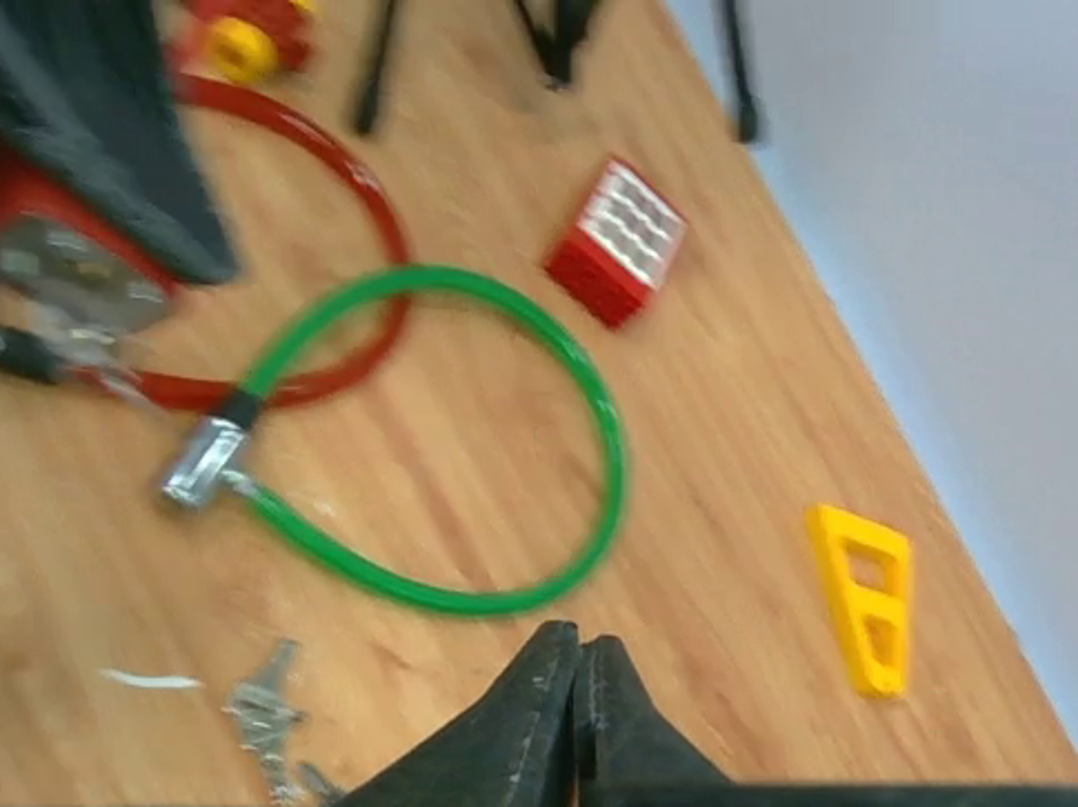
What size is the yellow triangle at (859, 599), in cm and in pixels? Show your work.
Physical size ≈ 12.0 cm
Edges: (859, 516), (859, 690)
Apparent size = 690 − 516 = 174 px
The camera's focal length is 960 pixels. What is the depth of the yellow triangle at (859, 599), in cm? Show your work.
Depth = focal length × physical size ÷ apparent size = 960 × 12.0 ÷ 174 = 66.2 cm
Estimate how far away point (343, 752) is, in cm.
39.7
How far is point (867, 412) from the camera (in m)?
0.749
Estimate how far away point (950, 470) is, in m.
0.782
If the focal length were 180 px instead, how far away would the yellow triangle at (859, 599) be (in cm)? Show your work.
Depth = focal length × physical size ÷ apparent size = 180 × 12.0 ÷ 174 = 12.4 cm
